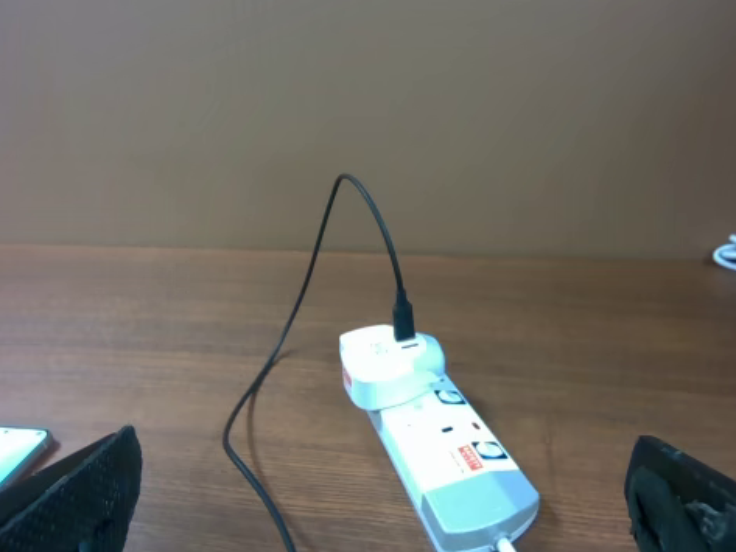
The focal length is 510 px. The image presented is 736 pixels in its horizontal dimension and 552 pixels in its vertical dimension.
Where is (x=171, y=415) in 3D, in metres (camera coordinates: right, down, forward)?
(-0.147, 0.106, 0.385)

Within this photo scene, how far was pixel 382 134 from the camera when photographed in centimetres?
59.0

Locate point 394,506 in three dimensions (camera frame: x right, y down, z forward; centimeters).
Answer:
(1.6, 13.9, 30.4)

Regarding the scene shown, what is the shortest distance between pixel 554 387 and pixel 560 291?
6.78 inches

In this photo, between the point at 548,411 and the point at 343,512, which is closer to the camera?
the point at 343,512

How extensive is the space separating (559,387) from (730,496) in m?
0.350

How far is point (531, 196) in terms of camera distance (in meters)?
0.596

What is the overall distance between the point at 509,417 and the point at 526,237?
1.005 feet

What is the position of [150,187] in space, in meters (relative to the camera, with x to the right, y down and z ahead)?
(-0.282, -0.115, 0.663)

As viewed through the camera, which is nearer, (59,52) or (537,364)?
(537,364)

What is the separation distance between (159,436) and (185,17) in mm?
452

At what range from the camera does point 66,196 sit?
687mm

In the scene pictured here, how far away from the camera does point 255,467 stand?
0.337 meters

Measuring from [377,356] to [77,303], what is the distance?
1.265ft

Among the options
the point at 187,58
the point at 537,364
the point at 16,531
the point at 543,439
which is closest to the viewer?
the point at 16,531

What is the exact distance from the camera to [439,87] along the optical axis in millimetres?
557

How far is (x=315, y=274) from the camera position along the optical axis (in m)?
0.598

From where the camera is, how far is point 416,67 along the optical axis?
21.72 inches

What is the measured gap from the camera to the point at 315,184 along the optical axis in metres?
0.628

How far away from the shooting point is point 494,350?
1.464 ft

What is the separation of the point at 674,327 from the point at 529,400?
0.634ft

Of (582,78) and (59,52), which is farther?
(59,52)

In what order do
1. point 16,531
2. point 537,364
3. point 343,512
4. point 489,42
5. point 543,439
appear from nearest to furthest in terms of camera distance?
point 16,531
point 343,512
point 543,439
point 537,364
point 489,42
